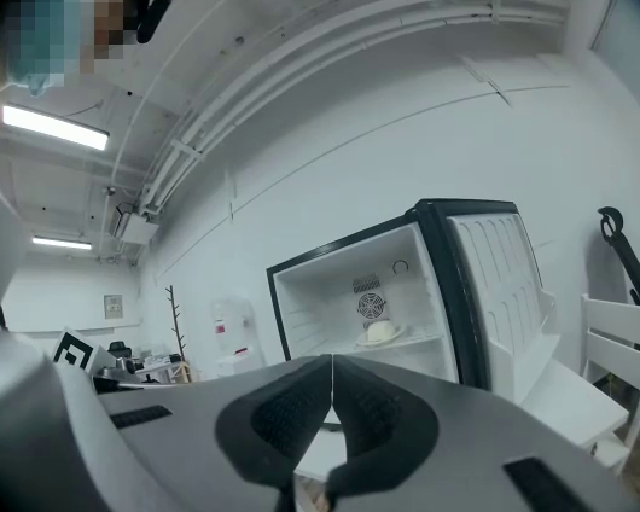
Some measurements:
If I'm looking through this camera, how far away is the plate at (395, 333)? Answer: around 40.6 centimeters
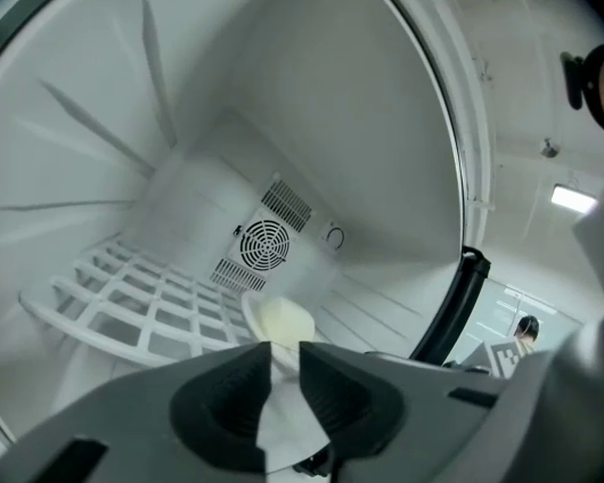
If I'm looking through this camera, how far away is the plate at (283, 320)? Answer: around 16.5 centimeters
